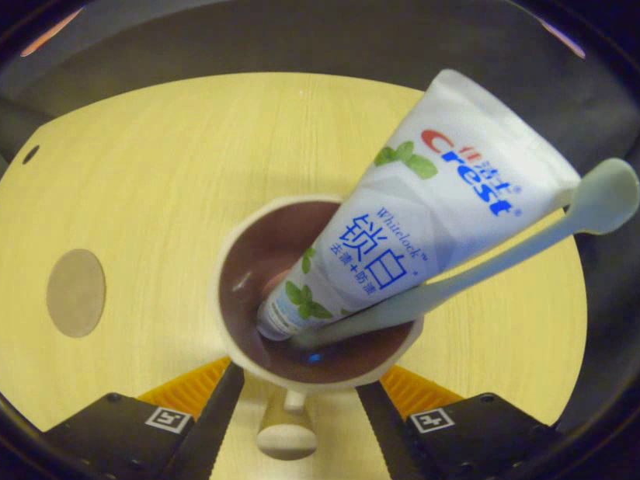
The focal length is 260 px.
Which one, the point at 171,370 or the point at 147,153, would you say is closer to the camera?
the point at 171,370

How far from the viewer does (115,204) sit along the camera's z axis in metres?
0.188

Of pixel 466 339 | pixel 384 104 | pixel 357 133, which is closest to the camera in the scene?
pixel 466 339

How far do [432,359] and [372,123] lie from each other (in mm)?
287

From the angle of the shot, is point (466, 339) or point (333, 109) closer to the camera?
point (466, 339)

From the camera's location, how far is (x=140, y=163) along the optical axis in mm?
209

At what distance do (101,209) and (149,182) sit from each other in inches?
2.66

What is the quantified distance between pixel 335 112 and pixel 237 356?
0.978ft

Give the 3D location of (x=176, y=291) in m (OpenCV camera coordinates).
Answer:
(-0.112, 0.045, 0.167)

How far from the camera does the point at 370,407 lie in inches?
3.41

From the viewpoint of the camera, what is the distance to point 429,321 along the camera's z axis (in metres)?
0.180

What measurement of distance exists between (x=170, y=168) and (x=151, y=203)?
4.7cm

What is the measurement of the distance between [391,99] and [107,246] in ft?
1.336

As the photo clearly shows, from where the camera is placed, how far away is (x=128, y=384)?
12.6 centimetres

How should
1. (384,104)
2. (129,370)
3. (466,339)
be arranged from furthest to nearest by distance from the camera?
(384,104)
(466,339)
(129,370)

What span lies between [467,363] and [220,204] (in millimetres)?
273

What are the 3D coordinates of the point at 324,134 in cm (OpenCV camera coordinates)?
(0.6, -12.9, 24.6)

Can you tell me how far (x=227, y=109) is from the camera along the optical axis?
252mm

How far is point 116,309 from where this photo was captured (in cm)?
15.1

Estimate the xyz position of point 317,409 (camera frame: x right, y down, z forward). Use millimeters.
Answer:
(1, 144, 145)

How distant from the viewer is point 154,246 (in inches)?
7.01

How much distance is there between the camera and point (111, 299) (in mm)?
154

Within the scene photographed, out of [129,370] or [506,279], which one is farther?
[506,279]
